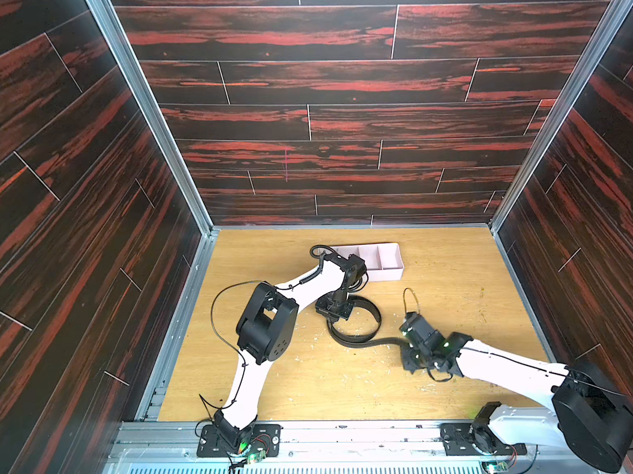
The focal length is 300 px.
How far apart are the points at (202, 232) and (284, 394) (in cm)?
75.8
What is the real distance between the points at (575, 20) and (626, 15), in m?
0.10
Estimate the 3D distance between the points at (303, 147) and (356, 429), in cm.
83.7
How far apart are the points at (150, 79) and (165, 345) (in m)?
0.79
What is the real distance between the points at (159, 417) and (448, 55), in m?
1.21
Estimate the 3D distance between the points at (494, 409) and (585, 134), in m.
0.75
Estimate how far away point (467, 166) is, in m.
1.03
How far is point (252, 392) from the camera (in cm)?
61.9
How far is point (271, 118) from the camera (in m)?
0.89
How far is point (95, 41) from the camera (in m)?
0.71
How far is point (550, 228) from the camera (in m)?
0.94
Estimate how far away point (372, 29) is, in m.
0.72
